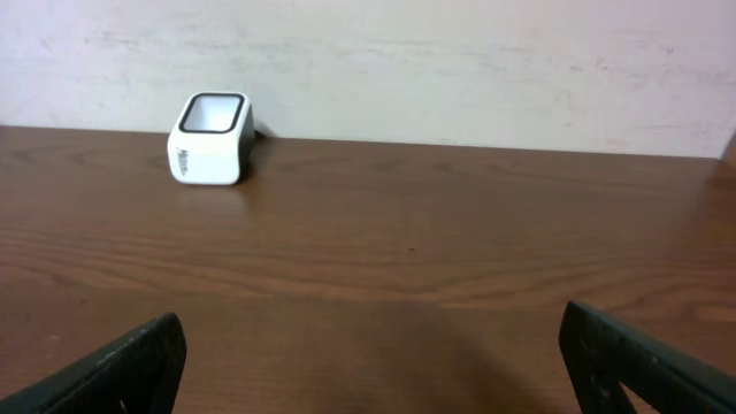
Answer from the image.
### From this vantage point, how far off is the surface at (212, 361)?
A: 265 millimetres
B: 178 millimetres
C: 396 millimetres
A

### From this vantage point, how far off is the surface at (208, 362)?
A: 264 millimetres
B: 1199 millimetres
C: 563 millimetres
A

### From this vantage point, how far off is the surface at (125, 61)?
A: 558 millimetres
B: 2212 millimetres
C: 1110 millimetres
A

### From this vantage point, how far off is the surface at (45, 53)?
A: 558 millimetres
B: 811 millimetres
C: 1178 millimetres
A

### From this vantage point, how far off is the surface at (237, 39)?
A: 886 millimetres
B: 532 millimetres
C: 319 millimetres
B

### From this vantage point, how far off is the surface at (340, 300)?
A: 2912 millimetres
B: 1391 millimetres
C: 317 millimetres
D: 664 millimetres
C

